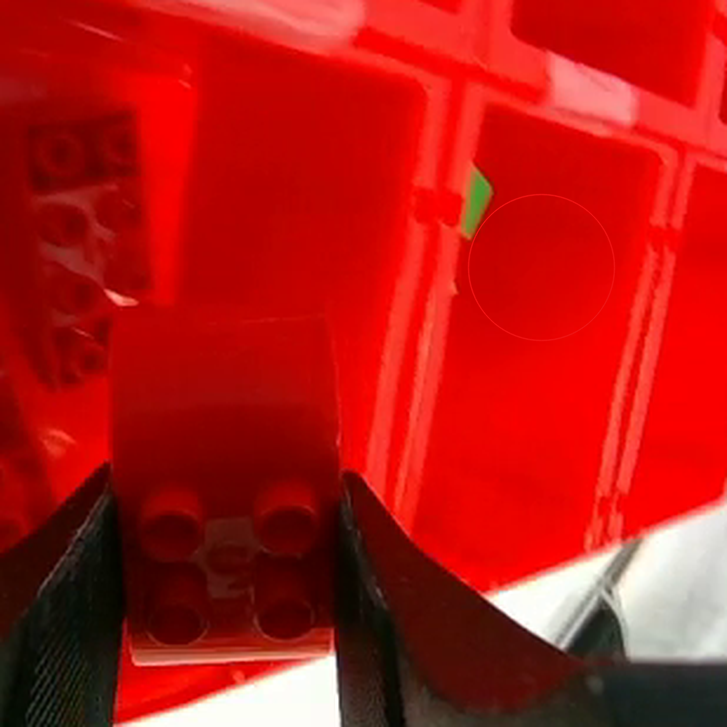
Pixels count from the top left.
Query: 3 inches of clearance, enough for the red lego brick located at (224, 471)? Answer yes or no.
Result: yes
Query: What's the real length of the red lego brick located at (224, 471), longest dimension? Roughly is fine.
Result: 2 inches
